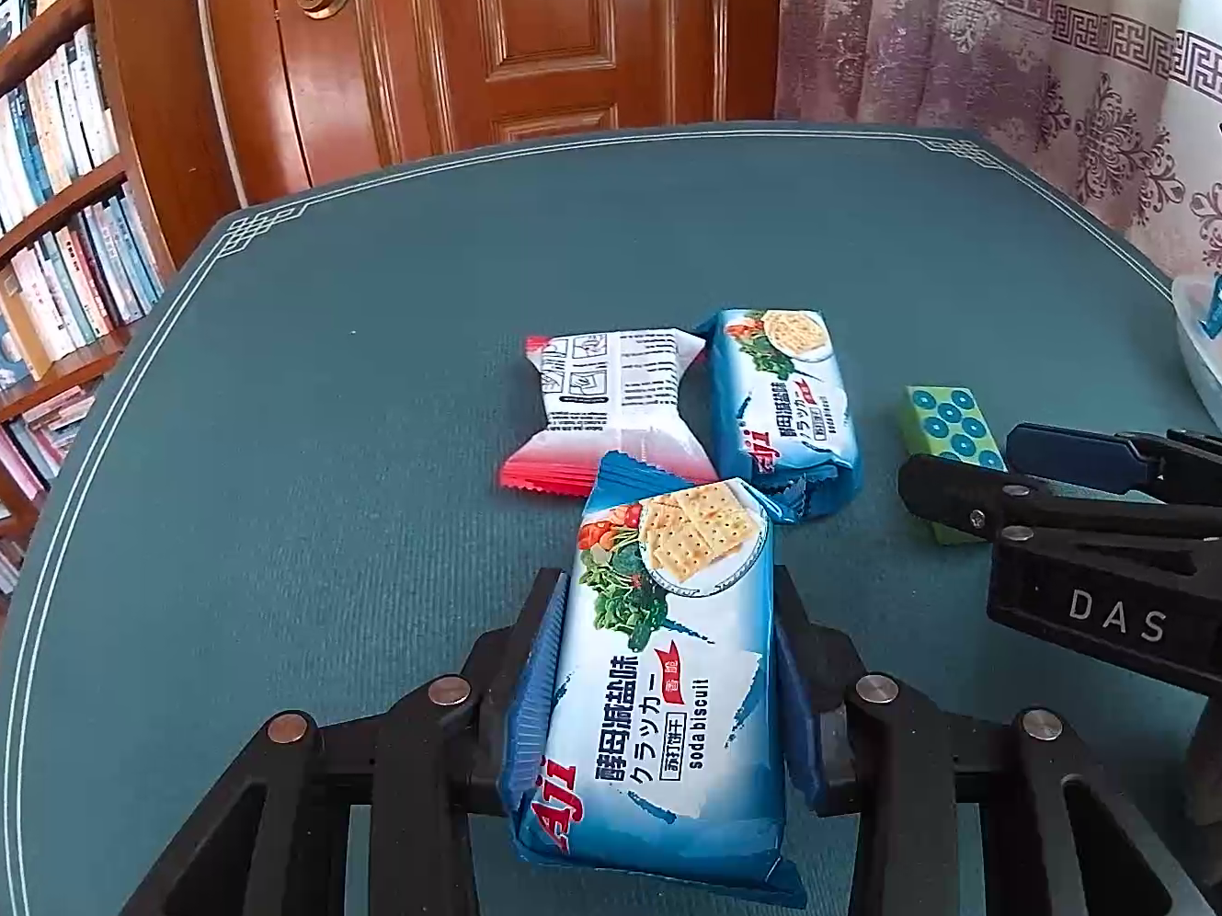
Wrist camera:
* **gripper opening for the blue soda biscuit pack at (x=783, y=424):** 4.5cm.
